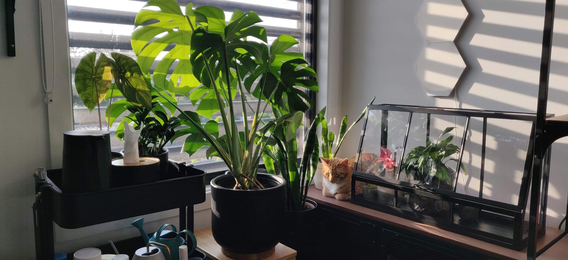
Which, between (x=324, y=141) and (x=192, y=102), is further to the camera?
(x=324, y=141)

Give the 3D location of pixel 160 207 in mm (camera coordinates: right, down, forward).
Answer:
(-410, 259, 1227)

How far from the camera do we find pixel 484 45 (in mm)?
1730

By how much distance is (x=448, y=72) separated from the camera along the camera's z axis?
1.85 meters

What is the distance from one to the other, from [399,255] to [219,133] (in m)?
1.09

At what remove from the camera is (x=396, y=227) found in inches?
62.5

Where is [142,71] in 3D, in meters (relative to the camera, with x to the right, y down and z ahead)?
(-0.56, -0.23, 1.46)

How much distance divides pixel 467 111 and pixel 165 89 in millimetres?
1264

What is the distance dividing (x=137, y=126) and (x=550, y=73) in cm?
170

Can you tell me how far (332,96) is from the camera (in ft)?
7.77

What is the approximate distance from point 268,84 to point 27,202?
1.02 metres

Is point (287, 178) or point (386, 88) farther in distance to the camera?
point (386, 88)

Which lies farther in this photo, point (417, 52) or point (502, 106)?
point (417, 52)

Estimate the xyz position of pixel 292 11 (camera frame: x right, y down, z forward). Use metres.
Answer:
(0.05, -0.73, 2.26)

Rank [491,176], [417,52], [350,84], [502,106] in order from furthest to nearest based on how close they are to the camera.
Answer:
1. [350,84]
2. [417,52]
3. [502,106]
4. [491,176]

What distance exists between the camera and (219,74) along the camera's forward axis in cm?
158

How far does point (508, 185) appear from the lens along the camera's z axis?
4.59ft

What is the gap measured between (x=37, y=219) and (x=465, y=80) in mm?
1886

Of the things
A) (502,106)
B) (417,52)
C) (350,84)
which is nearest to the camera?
(502,106)

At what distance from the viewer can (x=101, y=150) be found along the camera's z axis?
1.07m

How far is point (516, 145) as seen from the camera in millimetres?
1411

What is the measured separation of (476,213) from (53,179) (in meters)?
1.58

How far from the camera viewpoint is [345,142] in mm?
2404
